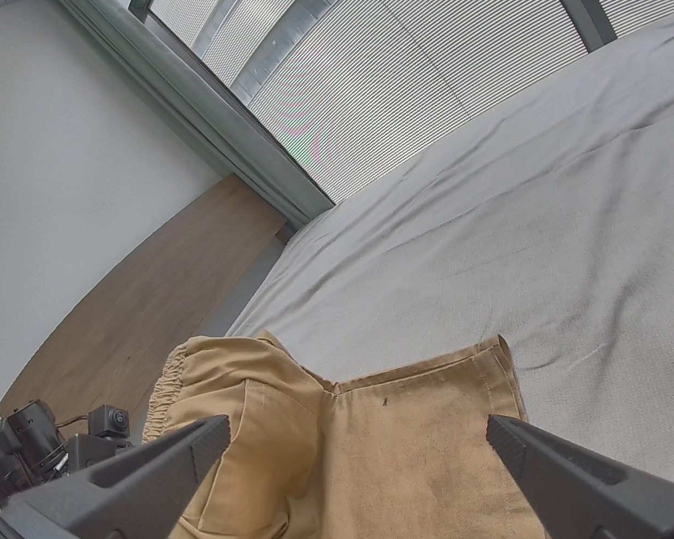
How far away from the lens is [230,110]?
3.868ft

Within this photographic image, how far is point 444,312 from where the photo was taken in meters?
0.320

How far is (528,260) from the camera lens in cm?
27.5

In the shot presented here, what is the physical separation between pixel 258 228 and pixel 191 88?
74.7 centimetres

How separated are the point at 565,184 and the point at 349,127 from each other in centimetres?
104.7

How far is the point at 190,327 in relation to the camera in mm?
982

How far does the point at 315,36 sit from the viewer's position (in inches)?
38.06

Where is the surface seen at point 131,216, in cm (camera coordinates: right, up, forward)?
(-86.8, 22.7, 103.6)

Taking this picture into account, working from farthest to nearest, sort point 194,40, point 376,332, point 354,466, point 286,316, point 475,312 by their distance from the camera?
point 194,40
point 286,316
point 376,332
point 475,312
point 354,466

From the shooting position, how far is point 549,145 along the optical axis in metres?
0.396

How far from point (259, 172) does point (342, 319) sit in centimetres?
108.9

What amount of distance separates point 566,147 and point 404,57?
856 millimetres

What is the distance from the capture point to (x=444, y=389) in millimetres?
240

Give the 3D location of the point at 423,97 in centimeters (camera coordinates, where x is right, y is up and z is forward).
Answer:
(33.7, 69.7, 100.0)

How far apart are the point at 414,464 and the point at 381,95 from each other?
1234 mm

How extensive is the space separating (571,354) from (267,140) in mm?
1389

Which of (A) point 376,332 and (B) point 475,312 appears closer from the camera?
(B) point 475,312

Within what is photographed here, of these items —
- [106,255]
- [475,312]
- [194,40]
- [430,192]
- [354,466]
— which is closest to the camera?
[354,466]

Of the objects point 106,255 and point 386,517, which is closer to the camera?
point 386,517

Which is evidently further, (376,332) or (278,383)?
(376,332)

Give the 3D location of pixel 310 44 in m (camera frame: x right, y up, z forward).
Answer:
(-0.126, 0.943, 0.994)

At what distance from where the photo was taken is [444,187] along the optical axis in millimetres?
589

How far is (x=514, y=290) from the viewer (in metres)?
0.263
